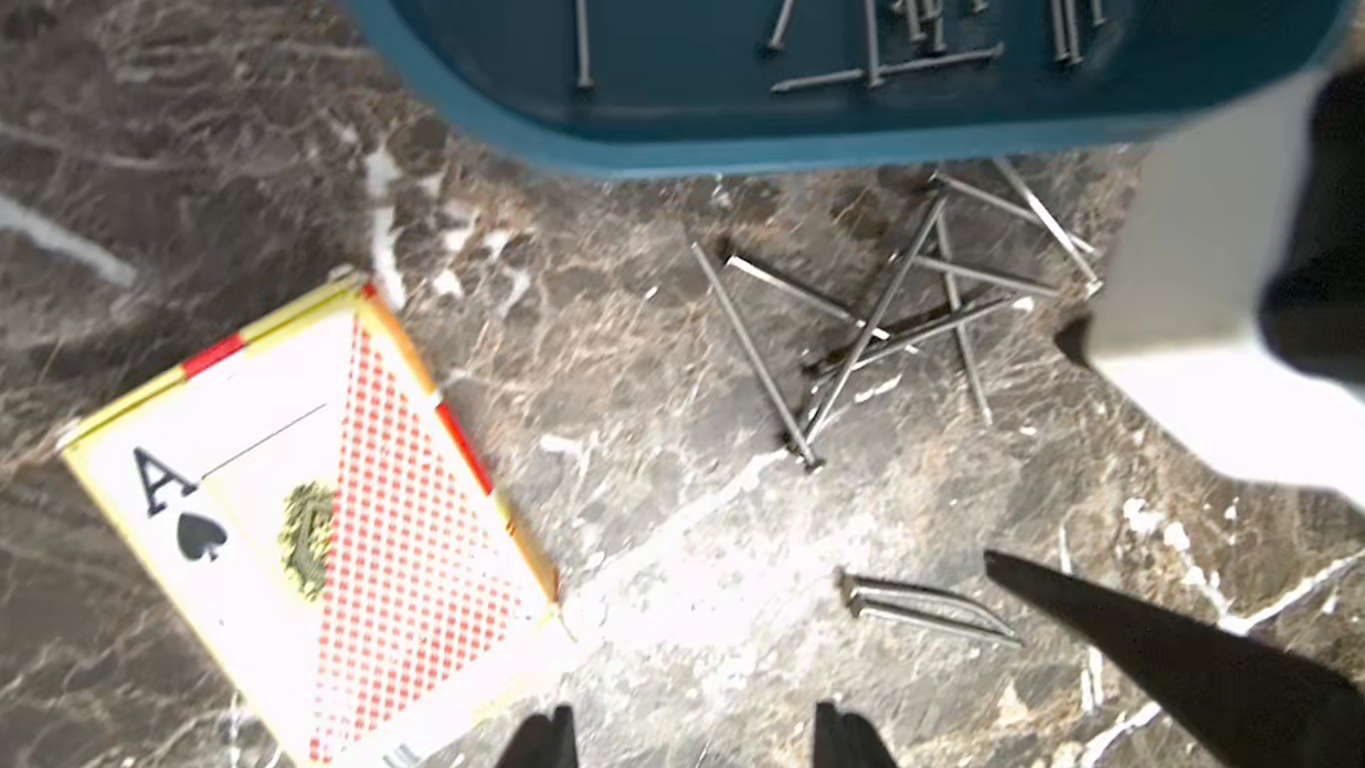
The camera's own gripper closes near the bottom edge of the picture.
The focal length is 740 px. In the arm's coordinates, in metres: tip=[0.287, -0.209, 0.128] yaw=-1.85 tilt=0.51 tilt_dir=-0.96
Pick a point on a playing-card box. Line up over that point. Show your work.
Playing-card box: at (302, 498)
Spot straight below the gripper: (561, 491)
Error right in the picture ≈ -0.060 m
Error up in the picture ≈ 0.009 m
Picture right, in the arm's axes = (cos(yaw), sin(yaw)) = (cos(-1.85), sin(-1.85)) = (-0.276, -0.961)
Picture up, in the arm's axes = (-sin(yaw), cos(yaw)) = (0.961, -0.276)
Move = error right · picture right + error up · picture up = -0.060 · (-0.276, -0.961) + 0.009 · (0.961, -0.276) = (0.025, 0.055) m
New position = tip + move = (0.287, -0.209) + (0.025, 0.055) = (0.312, -0.154) m
Length of the move = √(0.025² + 0.055²) = 0.060 m
Already lined up (within 0.02 m)? 0.060 ≥ 0.02, so no
